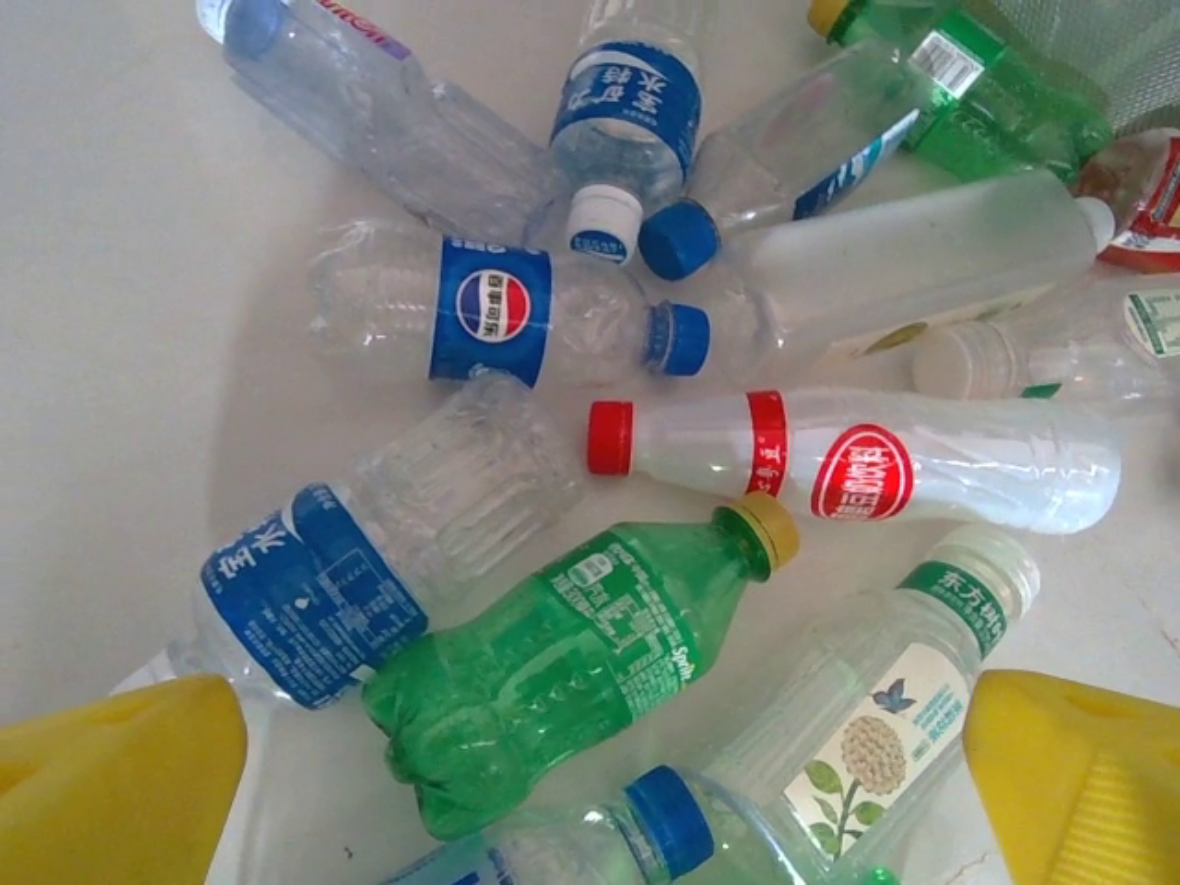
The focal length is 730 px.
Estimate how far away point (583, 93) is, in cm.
30.3
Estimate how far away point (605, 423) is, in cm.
28.8
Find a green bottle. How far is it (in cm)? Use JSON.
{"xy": [554, 683], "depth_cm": 22.3}
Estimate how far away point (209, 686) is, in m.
0.089
